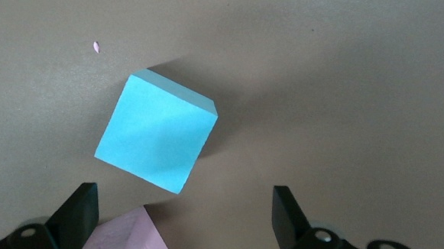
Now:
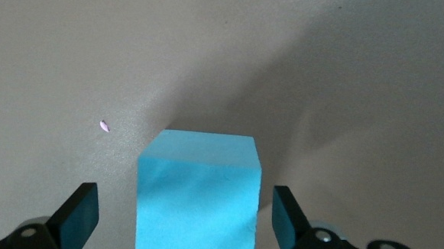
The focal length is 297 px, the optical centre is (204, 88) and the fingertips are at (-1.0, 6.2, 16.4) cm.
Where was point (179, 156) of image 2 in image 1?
[160, 86]
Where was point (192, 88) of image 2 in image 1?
[181, 44]
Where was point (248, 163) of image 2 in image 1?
[209, 110]
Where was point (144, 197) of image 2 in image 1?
[122, 107]
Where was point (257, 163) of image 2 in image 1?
[215, 112]
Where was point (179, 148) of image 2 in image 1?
[159, 82]
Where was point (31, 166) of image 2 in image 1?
[15, 56]
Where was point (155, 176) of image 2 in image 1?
[137, 93]
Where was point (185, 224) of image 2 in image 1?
[145, 137]
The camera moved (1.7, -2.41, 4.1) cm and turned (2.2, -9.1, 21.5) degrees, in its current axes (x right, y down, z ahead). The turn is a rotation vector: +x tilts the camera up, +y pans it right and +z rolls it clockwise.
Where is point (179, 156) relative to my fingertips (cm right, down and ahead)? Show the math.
Same point in image 1: (160, 86)
Lens distortion: small
Without the rotation = (160, 86) rotated by (-2.2, 9.1, -21.5) degrees = (211, 105)
Shift in y = 105 - 156 = -51 px
Pixels from centre = 105 - 88 = 17 px
Depth = (focal length * move down - pixels from centre * move ahead) / shift = (297 * (-2.41) - 17 * 4.1) / (-51) = (-715.77 - 69.7) / (-51) = -785.47 / (-51) = 15.4 cm
Right of the camera = (x - centre x) * depth / focal length = (179 - 204) * 15.4 / 297 = -1.3 cm
Down from the camera = (y - centre y) * depth / focal length = (156 - 88) * 15.4 / 297 = 3.5 cm
From the fingertips = (right, down, depth) - fingertips = (-1.3, 3.5, 15.4) - (-1.0, 6.2, 16.4) = (-0.3, -2.7, -1.0) cm
Would closing now pinch that exact spot? no
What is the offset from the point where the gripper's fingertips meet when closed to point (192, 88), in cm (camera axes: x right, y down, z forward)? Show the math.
Same point in image 1: (181, 44)
Lens distortion: small
Without the rotation = (181, 44) rotated by (-2.2, 9.1, -21.5) degrees = (215, 58)
Shift in y = 58 - 88 = -30 px
Pixels from centre = 58 - 88 = -30 px
Depth = (focal length * move down - pixels from centre * move ahead) / shift = (297 * (-2.41) - (-30) * 4.1) / (-30) = (-715.77 - (-123)) / (-30) = -592.77 / (-30) = 19.8 cm
Right of the camera = (x - centre x) * depth / focal length = (192 - 204) * 19.8 / 297 = -0.8 cm
Down from the camera = (y - centre y) * depth / focal length = (88 - 88) * 19.8 / 297 = 0.0 cm
From the fingertips = (right, down, depth) - fingertips = (-0.8, 0.0, 19.8) - (-1.0, 6.2, 16.4) = (0.2, -6.2, 3.4) cm
Would closing now pinch that exact spot? no
